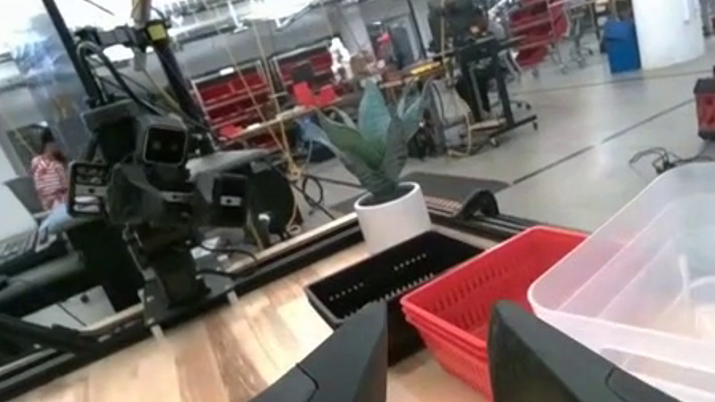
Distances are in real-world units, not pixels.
the point at (x=642, y=110) to the point at (x=580, y=98) straight line: 81 cm
the point at (x=8, y=130) to the point at (x=300, y=354) straight line: 389 cm
the point at (x=623, y=117) to the point at (x=487, y=165) straight line: 80 cm
farther object (the point at (x=8, y=130) | the point at (x=623, y=117)): the point at (x=8, y=130)
camera depth of the point at (x=300, y=354): 53 cm
farther from camera (the point at (x=651, y=131) vs the point at (x=487, y=165)): the point at (x=487, y=165)
camera-to-point at (x=580, y=98) distance: 361 cm
